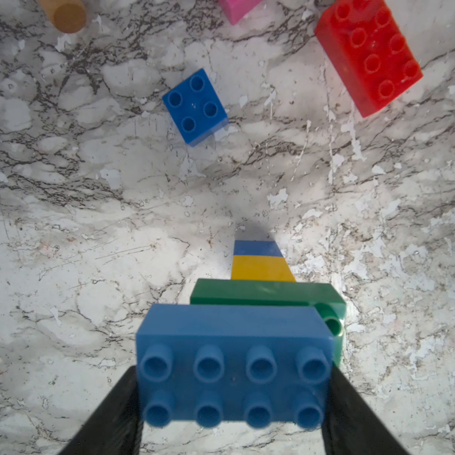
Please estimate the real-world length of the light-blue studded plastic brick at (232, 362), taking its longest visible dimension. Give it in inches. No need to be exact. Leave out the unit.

2

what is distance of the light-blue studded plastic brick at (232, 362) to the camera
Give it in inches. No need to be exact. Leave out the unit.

3

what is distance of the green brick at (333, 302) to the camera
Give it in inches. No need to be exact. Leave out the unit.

4

